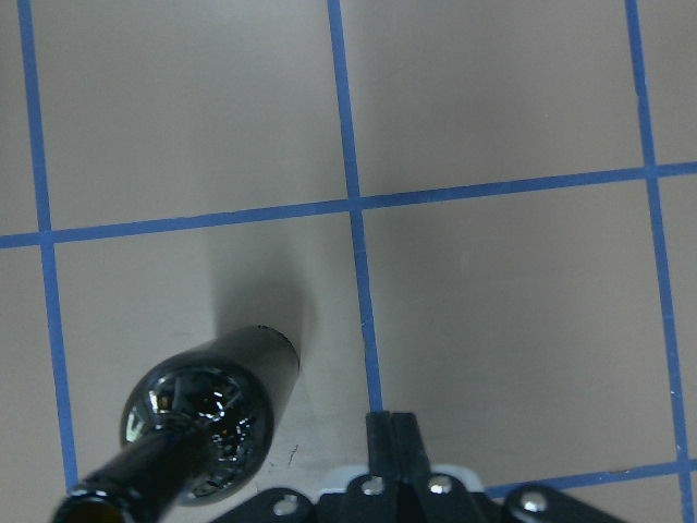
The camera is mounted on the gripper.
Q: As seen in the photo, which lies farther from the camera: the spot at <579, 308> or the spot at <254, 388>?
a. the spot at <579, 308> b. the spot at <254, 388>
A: a. the spot at <579, 308>
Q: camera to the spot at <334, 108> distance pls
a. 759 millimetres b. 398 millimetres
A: b. 398 millimetres
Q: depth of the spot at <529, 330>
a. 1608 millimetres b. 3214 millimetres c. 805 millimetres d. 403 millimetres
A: d. 403 millimetres
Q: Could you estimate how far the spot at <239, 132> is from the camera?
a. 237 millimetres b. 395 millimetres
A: b. 395 millimetres
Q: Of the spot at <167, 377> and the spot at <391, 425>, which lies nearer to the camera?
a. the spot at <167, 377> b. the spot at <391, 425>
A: b. the spot at <391, 425>
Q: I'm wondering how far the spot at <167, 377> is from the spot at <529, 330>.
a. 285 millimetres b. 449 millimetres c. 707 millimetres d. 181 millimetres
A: a. 285 millimetres
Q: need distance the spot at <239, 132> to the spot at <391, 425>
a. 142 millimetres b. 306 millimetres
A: b. 306 millimetres
